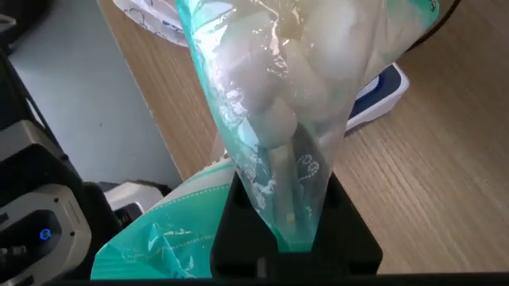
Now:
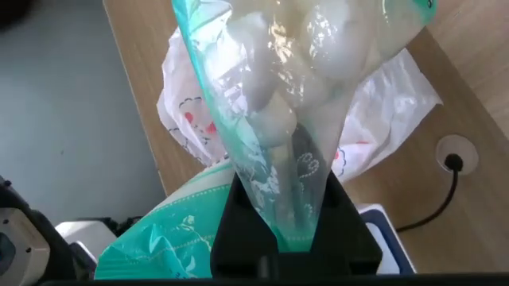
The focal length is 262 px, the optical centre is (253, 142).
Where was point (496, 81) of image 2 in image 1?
out of view
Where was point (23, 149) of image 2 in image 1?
[70, 123]
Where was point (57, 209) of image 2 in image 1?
[104, 171]
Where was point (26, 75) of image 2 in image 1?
[64, 58]
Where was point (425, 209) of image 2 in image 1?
[427, 47]
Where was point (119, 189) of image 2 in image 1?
[152, 148]
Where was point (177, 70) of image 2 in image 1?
out of view
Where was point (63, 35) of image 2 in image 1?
[88, 15]
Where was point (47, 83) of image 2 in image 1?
[81, 61]
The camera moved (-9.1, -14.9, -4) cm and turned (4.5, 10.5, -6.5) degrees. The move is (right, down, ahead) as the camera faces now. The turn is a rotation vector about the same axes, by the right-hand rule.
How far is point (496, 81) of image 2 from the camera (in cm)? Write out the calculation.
Match in image 1: out of view, so can't triangulate
Estimated depth: about 34.8 cm
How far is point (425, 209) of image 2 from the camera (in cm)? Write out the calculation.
Match in image 1: (427, 47)
Lens distortion: small
Without the rotation = (427, 47) rotated by (-4.5, -10.5, 6.5) degrees = (369, 93)
Disparity in y = 93 - 209 = -116 px
Pixels from centre = 93 - 142 = -49 px
Depth = (focal length * move down - pixels from centre * move ahead) / disparity = (262 * (-14.9) - (-49) * (-4)) / (-116) = (-3903.8 - 196) / (-116) = -4099.8 / (-116) = 35.3 cm
